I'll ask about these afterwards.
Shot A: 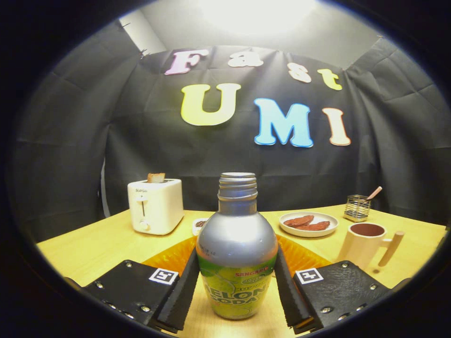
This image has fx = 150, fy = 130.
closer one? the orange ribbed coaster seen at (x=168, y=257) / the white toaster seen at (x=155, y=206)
That's the orange ribbed coaster.

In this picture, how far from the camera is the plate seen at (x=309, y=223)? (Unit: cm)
Somewhere near 42.5 centimetres.

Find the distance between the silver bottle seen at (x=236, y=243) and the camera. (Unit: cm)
I'd estimate 8.6 centimetres.

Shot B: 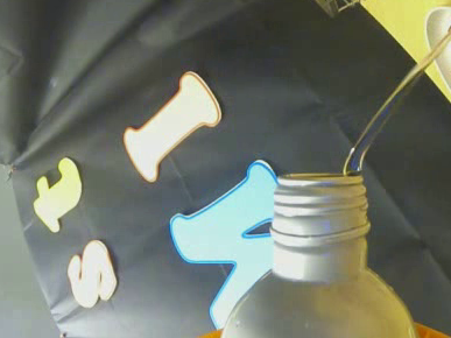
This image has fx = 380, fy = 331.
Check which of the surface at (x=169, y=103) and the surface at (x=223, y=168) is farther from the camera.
The surface at (x=169, y=103) is further.

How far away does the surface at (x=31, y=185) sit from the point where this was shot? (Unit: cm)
121.5 centimetres, roughly.

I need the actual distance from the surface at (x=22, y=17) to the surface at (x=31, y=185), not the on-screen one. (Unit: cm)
Just about 67.1 centimetres.

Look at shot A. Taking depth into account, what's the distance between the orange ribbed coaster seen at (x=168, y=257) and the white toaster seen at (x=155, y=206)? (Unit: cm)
Just about 29.0 centimetres.

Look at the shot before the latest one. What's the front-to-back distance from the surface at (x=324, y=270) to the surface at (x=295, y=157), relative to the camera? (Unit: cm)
62.5 centimetres behind.

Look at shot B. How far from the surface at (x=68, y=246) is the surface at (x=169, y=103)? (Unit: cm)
They're about 56.5 centimetres apart.

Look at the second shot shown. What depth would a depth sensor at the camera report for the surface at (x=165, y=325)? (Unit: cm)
Depth: 77.3 centimetres.

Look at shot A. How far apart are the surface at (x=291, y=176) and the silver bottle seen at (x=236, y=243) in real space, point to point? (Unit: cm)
My estimate is 66.1 centimetres.

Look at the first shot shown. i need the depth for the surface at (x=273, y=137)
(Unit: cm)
I'd say 67.9 centimetres.

